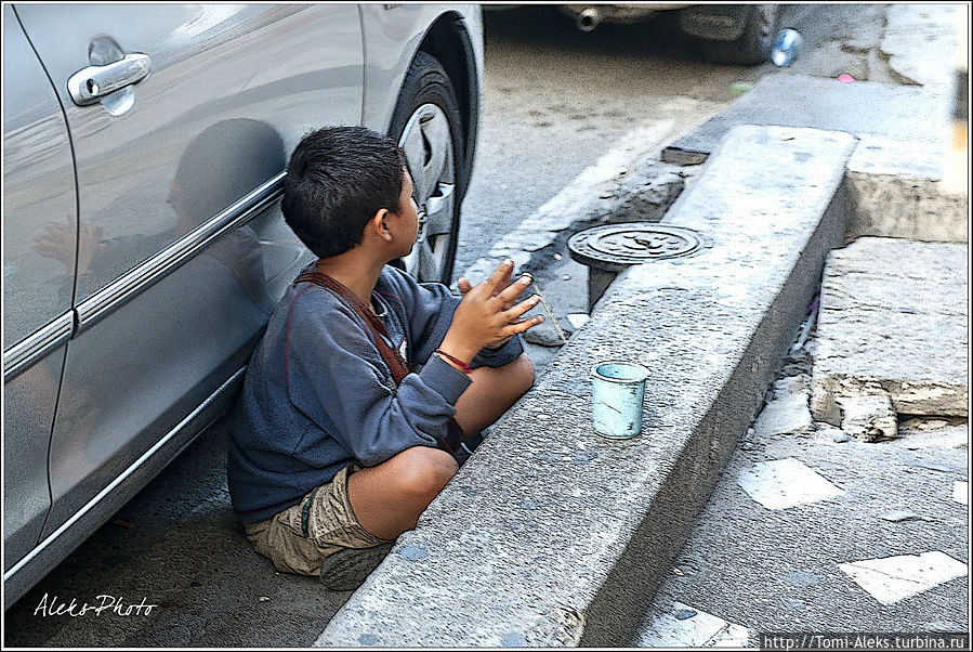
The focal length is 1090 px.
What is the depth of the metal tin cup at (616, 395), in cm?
222.1
